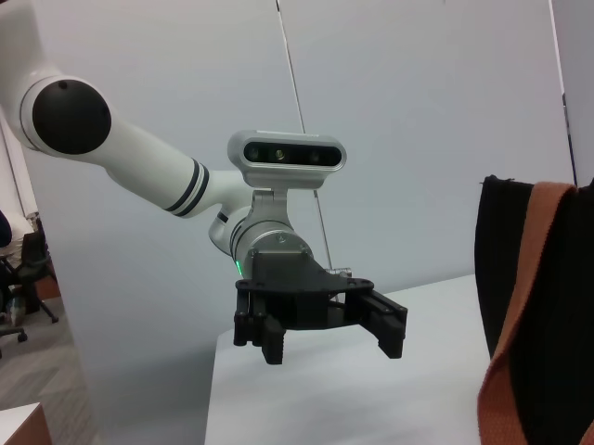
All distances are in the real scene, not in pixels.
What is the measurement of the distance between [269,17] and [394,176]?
297 mm

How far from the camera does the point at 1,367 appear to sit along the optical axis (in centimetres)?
286.7

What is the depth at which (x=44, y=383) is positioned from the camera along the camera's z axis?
99.79 inches

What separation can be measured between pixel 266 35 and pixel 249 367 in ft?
1.522

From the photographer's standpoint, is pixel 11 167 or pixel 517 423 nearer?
pixel 517 423

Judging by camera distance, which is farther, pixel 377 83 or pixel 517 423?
pixel 377 83

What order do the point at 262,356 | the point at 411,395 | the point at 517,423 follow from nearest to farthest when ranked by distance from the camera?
1. the point at 517,423
2. the point at 411,395
3. the point at 262,356

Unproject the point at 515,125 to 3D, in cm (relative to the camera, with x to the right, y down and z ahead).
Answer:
(32.6, -15.1, 87.2)

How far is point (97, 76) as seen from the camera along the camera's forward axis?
796 mm

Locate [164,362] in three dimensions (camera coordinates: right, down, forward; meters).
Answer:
(-0.214, 0.215, 0.873)

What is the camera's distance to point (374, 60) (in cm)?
83.2

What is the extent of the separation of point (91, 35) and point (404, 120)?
462 millimetres

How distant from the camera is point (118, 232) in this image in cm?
84.0

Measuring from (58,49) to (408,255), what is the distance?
591 millimetres

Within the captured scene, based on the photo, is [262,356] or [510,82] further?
[510,82]

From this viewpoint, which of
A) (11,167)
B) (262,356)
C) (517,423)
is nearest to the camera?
(517,423)

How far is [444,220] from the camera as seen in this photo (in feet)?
2.890

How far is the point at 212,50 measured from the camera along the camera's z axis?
0.805 m

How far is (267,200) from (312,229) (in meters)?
0.296

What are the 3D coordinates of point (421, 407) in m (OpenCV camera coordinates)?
(0.115, 0.179, 0.551)

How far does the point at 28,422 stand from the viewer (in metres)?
1.192

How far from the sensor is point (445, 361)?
0.633 meters

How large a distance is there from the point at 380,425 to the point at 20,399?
2.331 m
